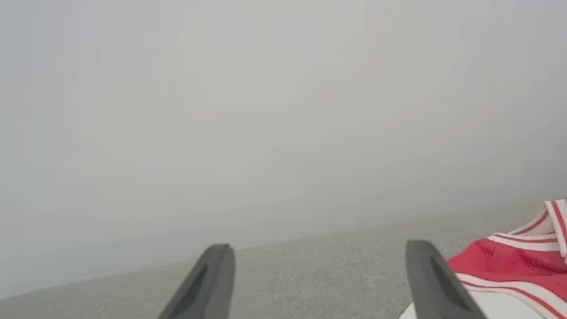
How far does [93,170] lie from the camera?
1.762 ft

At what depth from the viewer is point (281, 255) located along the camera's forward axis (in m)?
0.374

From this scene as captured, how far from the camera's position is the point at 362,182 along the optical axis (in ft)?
1.958

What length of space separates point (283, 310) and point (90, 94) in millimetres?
334

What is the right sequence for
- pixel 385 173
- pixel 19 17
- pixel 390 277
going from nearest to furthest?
1. pixel 390 277
2. pixel 19 17
3. pixel 385 173

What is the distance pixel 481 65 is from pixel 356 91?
168mm

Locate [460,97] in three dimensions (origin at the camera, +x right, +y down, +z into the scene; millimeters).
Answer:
(234, -83, 560)

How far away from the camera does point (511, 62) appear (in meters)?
0.547

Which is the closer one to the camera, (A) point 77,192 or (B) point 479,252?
(B) point 479,252

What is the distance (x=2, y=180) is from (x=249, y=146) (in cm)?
28.4

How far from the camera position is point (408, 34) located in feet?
1.694

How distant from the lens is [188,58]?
496 mm

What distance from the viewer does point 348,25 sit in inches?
19.79

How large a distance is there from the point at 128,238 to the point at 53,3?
0.930 feet

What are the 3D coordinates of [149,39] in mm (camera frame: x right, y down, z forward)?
(-141, -128, 483)

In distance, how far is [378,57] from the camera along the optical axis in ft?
1.717

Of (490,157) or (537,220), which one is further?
(490,157)
